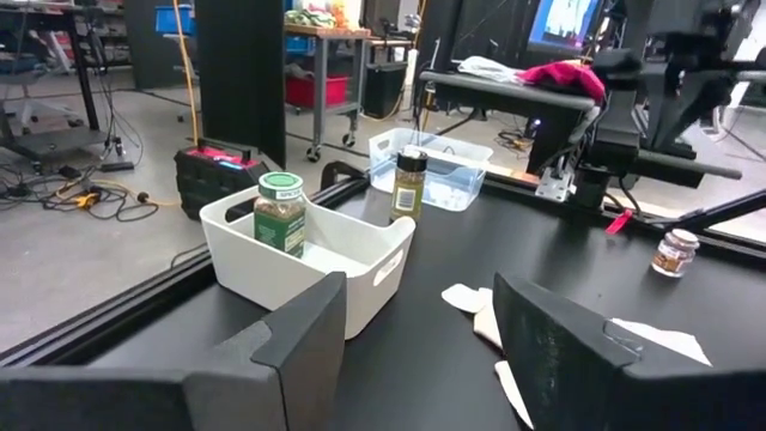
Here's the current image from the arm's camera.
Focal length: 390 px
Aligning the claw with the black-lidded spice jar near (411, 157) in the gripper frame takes 0.022 m to the right and 0.048 m down.
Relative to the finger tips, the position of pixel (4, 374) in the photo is lower.
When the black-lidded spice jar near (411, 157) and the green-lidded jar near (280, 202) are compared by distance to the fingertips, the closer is the green-lidded jar.
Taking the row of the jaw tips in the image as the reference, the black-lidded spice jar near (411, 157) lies above it.
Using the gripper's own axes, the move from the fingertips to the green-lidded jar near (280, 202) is 0.119 m to the left, 0.064 m down and 0.280 m forward.
